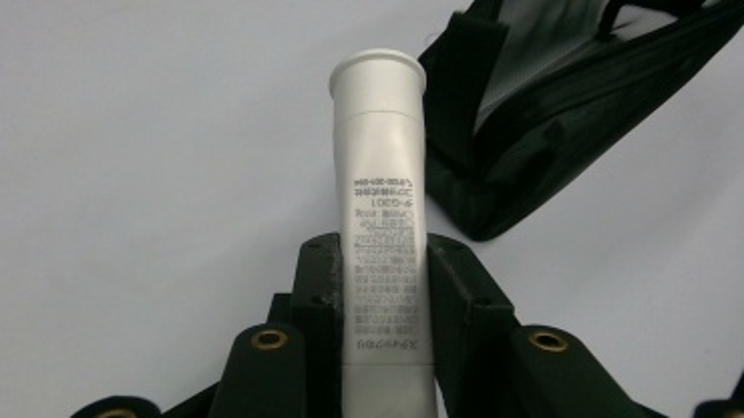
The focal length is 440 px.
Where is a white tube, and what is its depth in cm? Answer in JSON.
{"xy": [381, 380], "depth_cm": 8.7}
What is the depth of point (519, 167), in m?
0.15
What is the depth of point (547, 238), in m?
0.19
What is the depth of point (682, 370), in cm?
16.1
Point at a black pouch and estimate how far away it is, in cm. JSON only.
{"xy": [525, 117], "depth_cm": 13.8}
